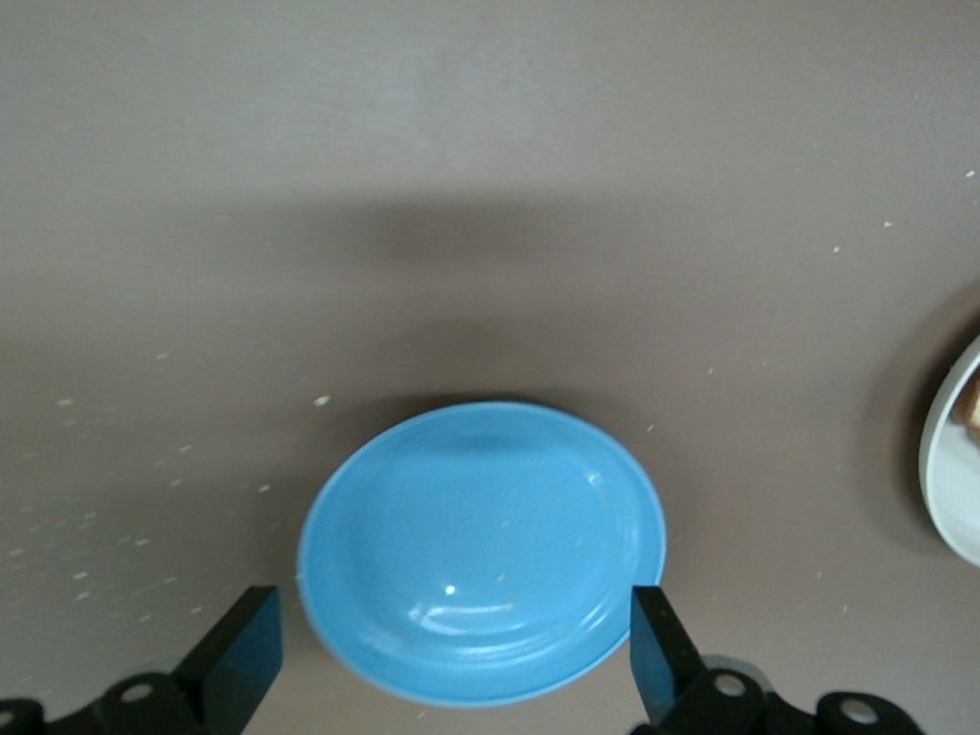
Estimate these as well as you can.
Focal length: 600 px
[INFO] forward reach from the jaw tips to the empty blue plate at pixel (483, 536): 0.174 meters
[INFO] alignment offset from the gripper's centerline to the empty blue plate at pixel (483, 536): 0.003 meters right, 0.047 meters down
